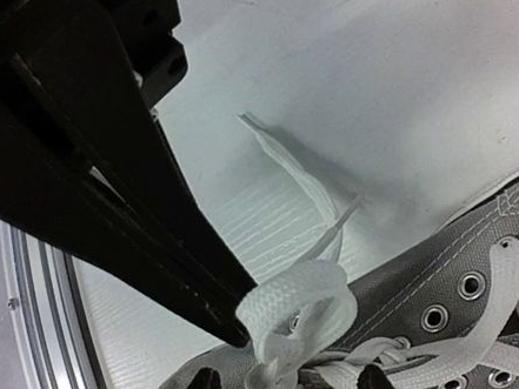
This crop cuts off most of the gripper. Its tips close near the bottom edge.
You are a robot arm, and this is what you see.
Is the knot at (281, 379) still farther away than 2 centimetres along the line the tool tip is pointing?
no
